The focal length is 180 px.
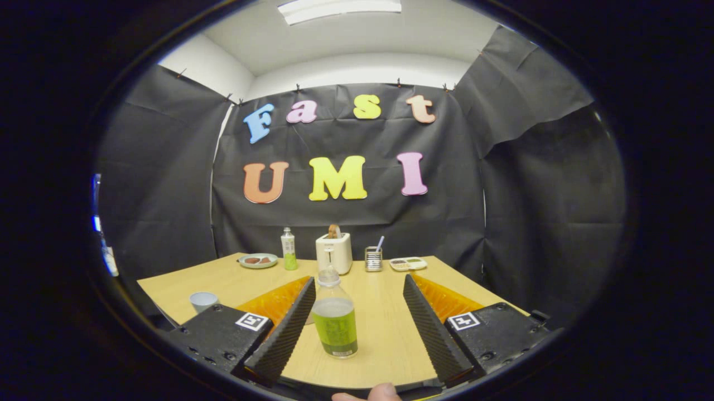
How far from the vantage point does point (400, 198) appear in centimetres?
98.5

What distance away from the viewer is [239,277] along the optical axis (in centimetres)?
52.8

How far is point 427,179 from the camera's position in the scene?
0.983 meters

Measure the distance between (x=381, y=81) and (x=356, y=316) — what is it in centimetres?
162.8

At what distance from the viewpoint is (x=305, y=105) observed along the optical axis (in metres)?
1.077

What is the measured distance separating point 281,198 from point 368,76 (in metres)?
1.306

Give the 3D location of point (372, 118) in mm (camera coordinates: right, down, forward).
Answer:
(71, -640, 1051)

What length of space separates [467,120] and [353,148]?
815mm

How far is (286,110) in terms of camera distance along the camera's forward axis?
1.077 meters

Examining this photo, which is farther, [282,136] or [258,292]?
[282,136]

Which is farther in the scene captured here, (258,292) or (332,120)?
(332,120)

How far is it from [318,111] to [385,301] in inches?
50.87

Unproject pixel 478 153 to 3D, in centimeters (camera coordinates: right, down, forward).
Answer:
(71.9, -35.7, 90.0)

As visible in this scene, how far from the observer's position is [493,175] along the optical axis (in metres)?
0.783

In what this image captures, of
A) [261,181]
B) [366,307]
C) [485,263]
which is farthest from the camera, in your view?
[261,181]

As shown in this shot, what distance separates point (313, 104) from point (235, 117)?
2.483ft

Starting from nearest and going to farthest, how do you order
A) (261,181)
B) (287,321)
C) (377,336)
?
(287,321) < (377,336) < (261,181)

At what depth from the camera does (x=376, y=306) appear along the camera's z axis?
39.9cm

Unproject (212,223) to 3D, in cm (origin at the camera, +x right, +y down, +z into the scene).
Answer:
(-107.9, 16.0, 94.6)

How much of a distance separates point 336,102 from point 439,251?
1313 mm

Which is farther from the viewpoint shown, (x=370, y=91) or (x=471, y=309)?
(x=370, y=91)

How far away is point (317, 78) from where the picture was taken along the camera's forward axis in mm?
1170

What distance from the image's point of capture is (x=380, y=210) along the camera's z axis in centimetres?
98.7
